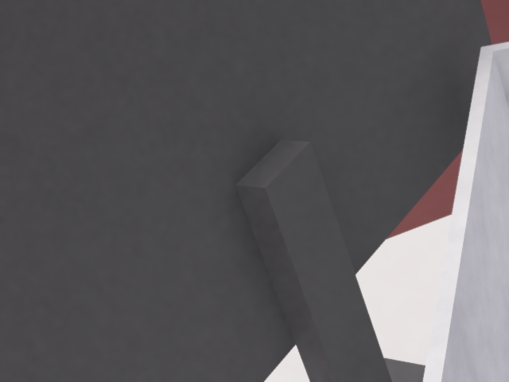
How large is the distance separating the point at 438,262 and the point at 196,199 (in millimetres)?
434

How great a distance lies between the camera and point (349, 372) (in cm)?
101.0

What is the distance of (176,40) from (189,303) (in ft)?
0.551

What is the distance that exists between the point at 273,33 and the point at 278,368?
14.79 inches

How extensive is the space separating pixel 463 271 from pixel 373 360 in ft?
0.538

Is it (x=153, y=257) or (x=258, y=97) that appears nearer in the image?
(x=153, y=257)

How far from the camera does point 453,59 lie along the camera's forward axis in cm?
113.5

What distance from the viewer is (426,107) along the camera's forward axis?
111.0 cm

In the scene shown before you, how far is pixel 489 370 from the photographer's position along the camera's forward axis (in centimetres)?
92.3

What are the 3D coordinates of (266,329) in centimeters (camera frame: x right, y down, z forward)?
(0.8, 9.5, 97.5)

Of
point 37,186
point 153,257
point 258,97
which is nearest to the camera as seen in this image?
point 37,186

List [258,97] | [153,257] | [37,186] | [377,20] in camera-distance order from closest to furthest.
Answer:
1. [37,186]
2. [153,257]
3. [258,97]
4. [377,20]

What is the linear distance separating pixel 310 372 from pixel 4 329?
28.7 centimetres

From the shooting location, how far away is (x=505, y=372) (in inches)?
38.21

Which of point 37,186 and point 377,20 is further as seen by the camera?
point 377,20

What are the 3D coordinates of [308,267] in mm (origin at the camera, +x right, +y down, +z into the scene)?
(37, 51, 963)

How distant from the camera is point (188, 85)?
0.893 meters

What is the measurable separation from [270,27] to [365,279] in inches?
16.04

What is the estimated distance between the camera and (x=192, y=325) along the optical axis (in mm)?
915

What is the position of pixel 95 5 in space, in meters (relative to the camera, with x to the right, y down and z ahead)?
(-0.093, -0.107, 0.826)

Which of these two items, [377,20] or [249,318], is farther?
[377,20]

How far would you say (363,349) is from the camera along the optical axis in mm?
1021

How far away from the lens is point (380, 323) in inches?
48.68
